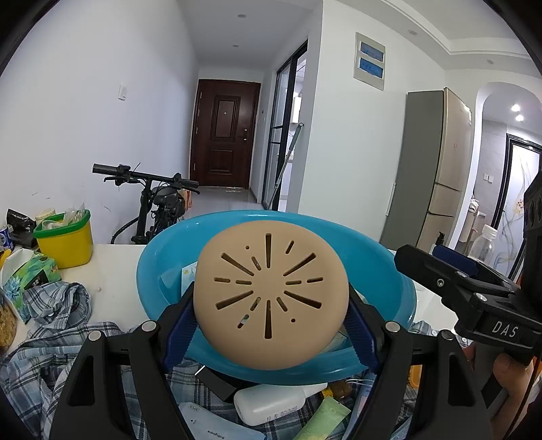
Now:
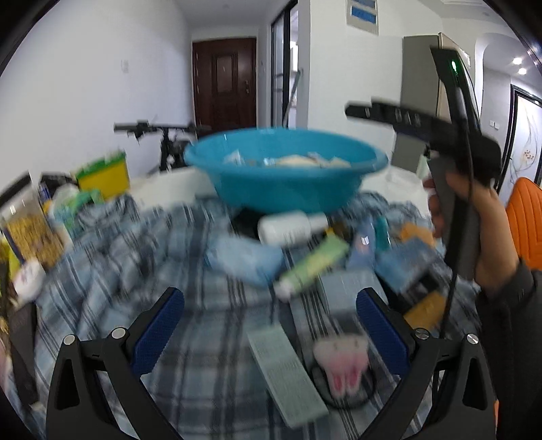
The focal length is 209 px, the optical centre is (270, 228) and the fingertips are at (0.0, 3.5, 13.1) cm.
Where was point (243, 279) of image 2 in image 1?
out of view
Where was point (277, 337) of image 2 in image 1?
out of view
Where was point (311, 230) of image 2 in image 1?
[305, 401]
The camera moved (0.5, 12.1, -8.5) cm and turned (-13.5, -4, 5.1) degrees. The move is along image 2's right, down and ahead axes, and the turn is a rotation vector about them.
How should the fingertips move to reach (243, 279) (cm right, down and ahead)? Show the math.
Match in image 1: out of view, so can't triangulate
Estimated depth ~ 21.3 cm
Right of the camera ~ -2.8 cm
Down from the camera ~ 5.4 cm
From the fingertips = (right, down, depth) - fingertips = (-2.8, 5.4, 21.3) - (0.0, 3.5, 13.1) = (-2.8, 1.9, 8.2) cm
Between the fingers? no
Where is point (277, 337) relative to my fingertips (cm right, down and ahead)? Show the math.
Match in image 1: out of view, so can't triangulate
Estimated depth ~ 14.0 cm
Right of the camera ~ 0.6 cm
Down from the camera ~ 8.1 cm
From the fingertips = (right, down, depth) - fingertips = (0.6, 8.1, 14.0) - (0.0, 3.5, 13.1) = (0.6, 4.6, 0.9) cm
Between the fingers? no
